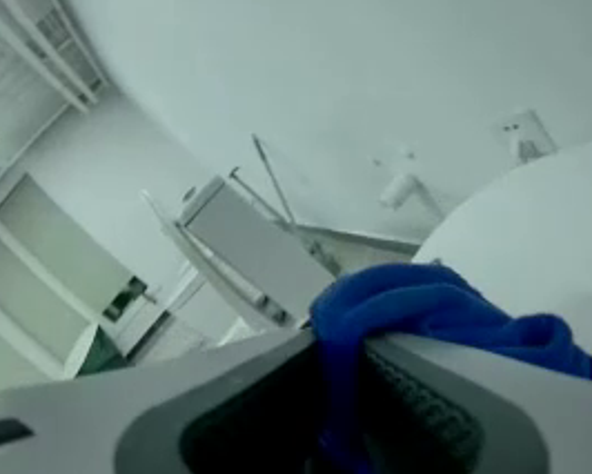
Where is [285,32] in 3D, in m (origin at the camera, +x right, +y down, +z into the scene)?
(-0.029, -0.415, 0.606)

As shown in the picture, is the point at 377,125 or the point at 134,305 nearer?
the point at 377,125

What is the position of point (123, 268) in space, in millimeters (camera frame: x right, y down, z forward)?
(-2152, 436, 4105)

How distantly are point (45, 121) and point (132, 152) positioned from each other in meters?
1.189

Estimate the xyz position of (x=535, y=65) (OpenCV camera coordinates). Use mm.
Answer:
(287, -197, 306)

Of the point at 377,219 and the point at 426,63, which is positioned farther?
the point at 377,219

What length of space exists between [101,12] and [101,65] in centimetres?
196.7

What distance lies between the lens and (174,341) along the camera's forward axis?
12.559 ft

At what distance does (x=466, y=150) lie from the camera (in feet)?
1.766

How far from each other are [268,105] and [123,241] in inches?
145.10

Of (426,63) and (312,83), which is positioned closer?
(426,63)

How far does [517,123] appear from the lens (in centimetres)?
40.0

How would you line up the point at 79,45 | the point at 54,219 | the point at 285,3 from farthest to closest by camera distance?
the point at 54,219, the point at 79,45, the point at 285,3

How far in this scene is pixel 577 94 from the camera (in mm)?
294

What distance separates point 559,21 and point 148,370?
43.2cm

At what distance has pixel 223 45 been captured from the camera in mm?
852

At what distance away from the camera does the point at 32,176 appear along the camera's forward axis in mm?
3707

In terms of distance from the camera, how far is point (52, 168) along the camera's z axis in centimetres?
374.6

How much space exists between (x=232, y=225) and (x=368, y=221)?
730 mm

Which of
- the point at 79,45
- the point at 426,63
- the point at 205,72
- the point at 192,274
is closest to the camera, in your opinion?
the point at 426,63

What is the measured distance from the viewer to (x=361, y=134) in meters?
0.754

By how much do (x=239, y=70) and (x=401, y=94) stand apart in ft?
1.933

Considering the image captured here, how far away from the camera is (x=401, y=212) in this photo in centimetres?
98.5
